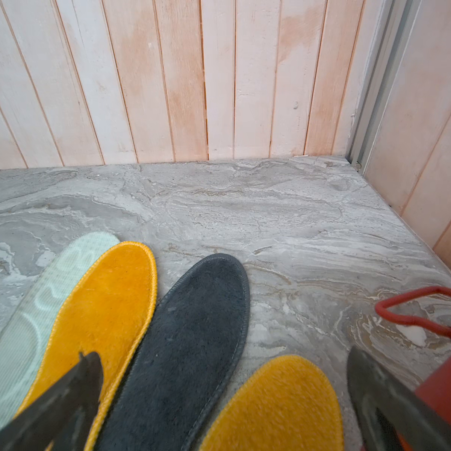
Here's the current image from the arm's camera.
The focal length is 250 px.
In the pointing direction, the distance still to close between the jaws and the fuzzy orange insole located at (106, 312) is 10.3 centimetres.
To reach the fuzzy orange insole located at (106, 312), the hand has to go left.
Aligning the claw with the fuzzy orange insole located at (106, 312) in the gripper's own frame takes 10.9 centimetres to the left and 7.8 centimetres down.
